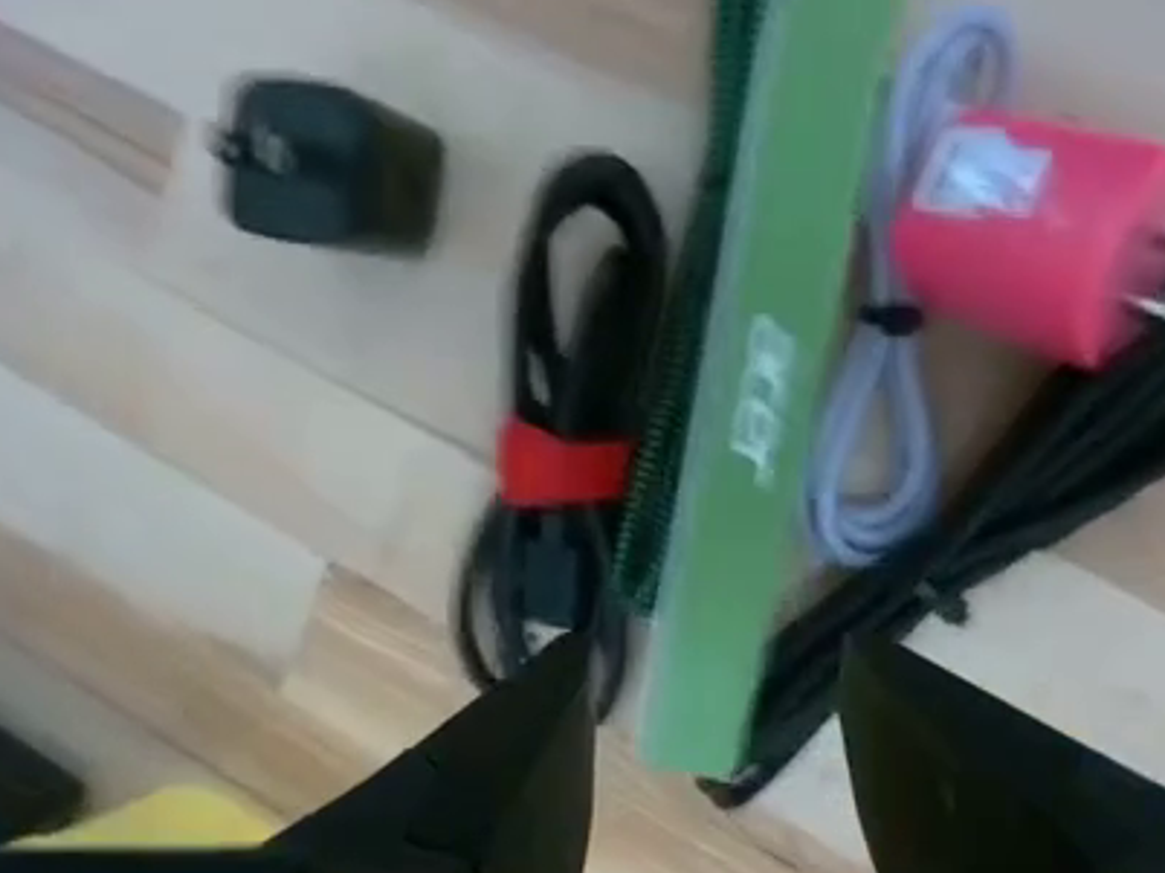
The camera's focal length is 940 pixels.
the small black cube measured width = 0.03 metres
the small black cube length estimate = 0.05 metres
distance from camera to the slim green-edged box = 0.13 metres
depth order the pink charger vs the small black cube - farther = The small black cube
